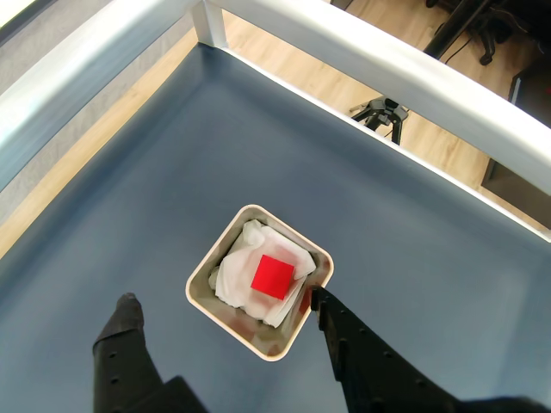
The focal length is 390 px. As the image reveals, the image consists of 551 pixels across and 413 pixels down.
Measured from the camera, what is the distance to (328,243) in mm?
299

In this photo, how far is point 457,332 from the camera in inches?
11.19

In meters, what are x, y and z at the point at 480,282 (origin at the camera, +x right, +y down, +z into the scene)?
(0.190, 0.078, 0.301)

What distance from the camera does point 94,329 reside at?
0.880ft

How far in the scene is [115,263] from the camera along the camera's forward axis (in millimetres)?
286

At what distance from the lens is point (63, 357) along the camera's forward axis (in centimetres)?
25.7

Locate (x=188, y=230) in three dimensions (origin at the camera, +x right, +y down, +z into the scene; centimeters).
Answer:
(-6.1, 2.7, 29.9)

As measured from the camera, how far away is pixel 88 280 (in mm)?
280

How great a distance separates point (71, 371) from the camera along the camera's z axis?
0.255m

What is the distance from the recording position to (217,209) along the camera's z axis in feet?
1.006
